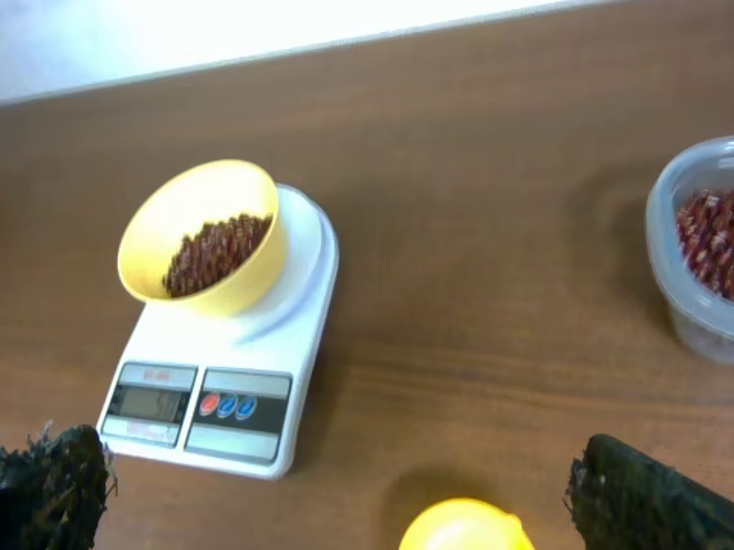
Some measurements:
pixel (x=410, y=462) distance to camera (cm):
29.0
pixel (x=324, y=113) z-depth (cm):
51.2
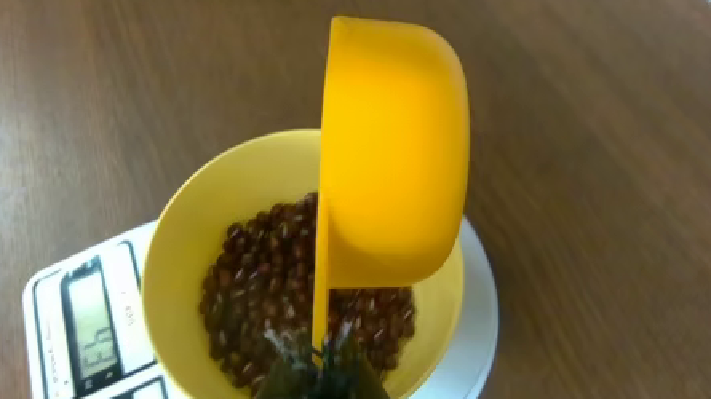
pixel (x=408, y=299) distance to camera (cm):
22.9
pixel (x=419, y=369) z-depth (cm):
18.9
